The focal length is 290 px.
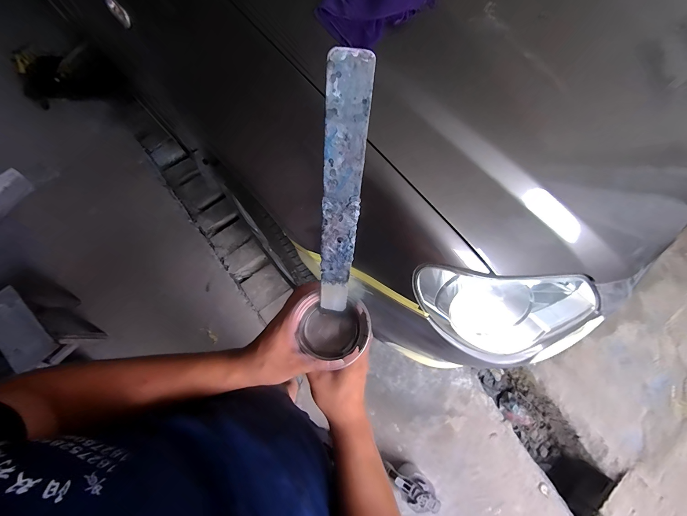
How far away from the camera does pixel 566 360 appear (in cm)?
127.0

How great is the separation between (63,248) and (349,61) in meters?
1.65

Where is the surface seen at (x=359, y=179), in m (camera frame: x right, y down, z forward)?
(0.014, -0.065, 0.243)

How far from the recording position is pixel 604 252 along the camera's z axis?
0.67 meters

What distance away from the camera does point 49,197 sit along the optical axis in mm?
1384

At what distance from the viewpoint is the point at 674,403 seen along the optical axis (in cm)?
121.9

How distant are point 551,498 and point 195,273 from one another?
1738 millimetres

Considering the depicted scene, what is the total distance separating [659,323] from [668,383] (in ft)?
0.87

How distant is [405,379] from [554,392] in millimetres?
638

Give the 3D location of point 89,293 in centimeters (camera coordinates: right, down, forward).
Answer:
(-111.7, 15.7, 128.2)

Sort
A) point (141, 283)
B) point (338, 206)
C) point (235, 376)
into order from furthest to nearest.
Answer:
1. point (141, 283)
2. point (235, 376)
3. point (338, 206)

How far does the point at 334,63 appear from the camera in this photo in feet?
0.62

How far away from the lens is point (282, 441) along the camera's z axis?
295 mm

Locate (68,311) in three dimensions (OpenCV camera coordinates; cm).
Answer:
(-117.2, 22.6, 124.4)

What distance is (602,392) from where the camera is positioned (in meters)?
1.24

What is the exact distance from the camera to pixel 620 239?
71.9cm

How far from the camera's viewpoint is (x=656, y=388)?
124.0 cm

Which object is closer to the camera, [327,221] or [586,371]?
[327,221]

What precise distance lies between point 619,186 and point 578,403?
0.91 metres

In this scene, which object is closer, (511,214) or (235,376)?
(235,376)

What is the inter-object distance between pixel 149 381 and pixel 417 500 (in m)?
1.05

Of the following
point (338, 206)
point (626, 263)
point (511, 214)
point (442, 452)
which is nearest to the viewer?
point (338, 206)

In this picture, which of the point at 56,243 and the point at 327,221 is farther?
the point at 56,243
